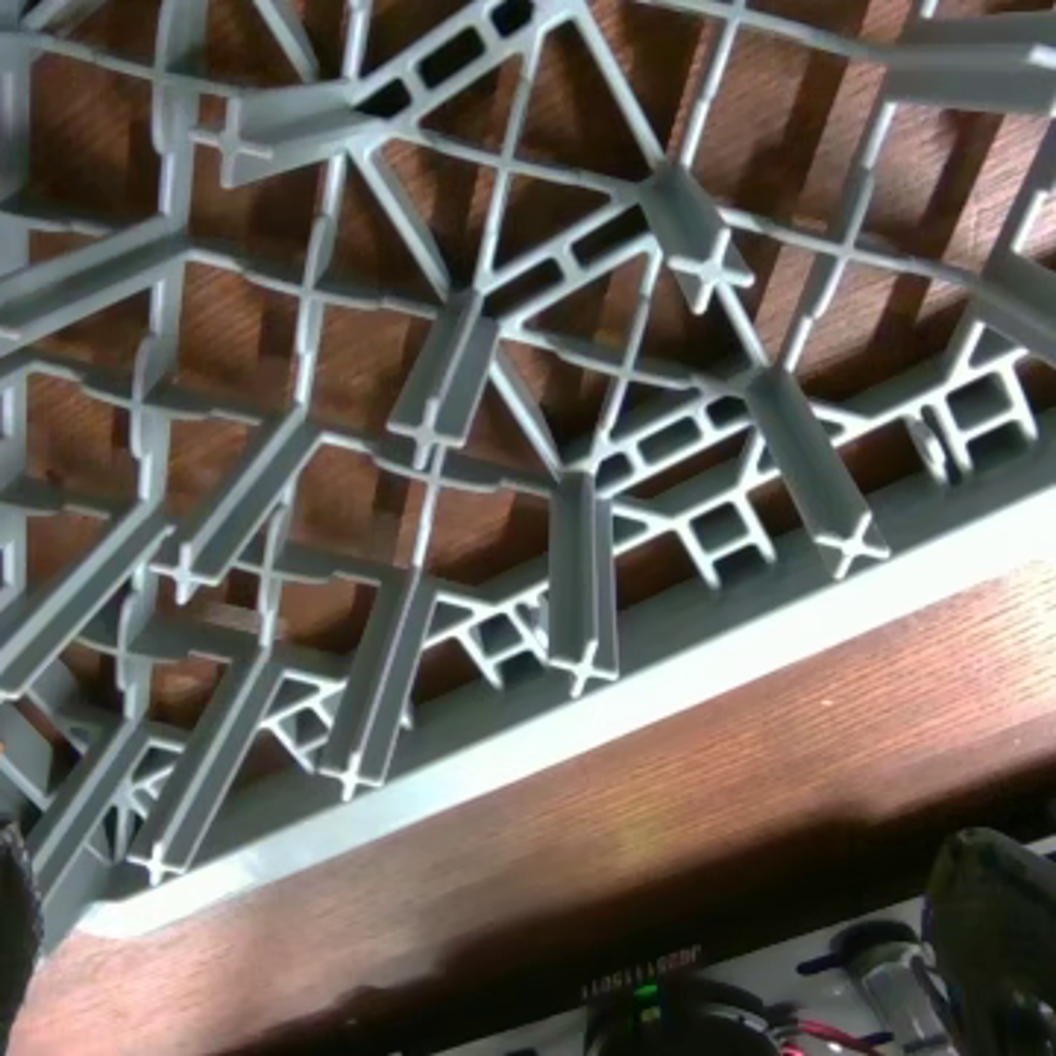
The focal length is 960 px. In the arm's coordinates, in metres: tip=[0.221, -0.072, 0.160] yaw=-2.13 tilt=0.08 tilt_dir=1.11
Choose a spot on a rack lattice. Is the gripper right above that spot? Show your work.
Rack lattice: pixel (432, 382)
Where the gripper would land: (541, 402)
Error right in the image ≈ -0.018 m
Error up in the image ≈ 0.023 m
Image right, in the arm's axes = (cos(yaw), sin(yaw)) = (cos(-2.13), sin(-2.13)) = (-0.531, -0.848)
Image up, in the arm's axes = (-sin(yaw), cos(yaw)) = (0.848, -0.531)
Move = error right × image right + error up × image up = -0.018 × (-0.531, -0.848) + 0.023 × (0.848, -0.531) = (0.029, 0.003) m
Goal = tip + move = (0.221, -0.072) + (0.029, 0.003) = (0.250, -0.069) m
Distance to move = √(0.029² + 0.003²) = 0.029 m
Lined up (within 0.02 m)? 0.029 ≥ 0.02, so no
